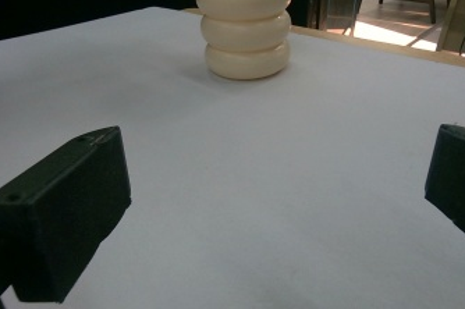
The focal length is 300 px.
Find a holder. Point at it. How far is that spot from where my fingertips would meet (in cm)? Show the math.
Where the fingertips would meet: at (279, 159), depth ≈ 11.2 cm
Holder: at (244, 27), depth ≈ 31.1 cm
Forward = object depth − fingertip depth = 31.1 − 11.2 = 19.9 cm
Right of the fingertips ≈ -2.0 cm
Down from the fingertips ≈ -12.4 cm
Distance = √(forward² + right² + down²) = √(19.9² + (-2.0)² + (-12.4)²) = 23.5 cm
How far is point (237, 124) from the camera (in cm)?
27.1
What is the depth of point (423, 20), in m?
3.042
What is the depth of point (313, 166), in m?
0.220
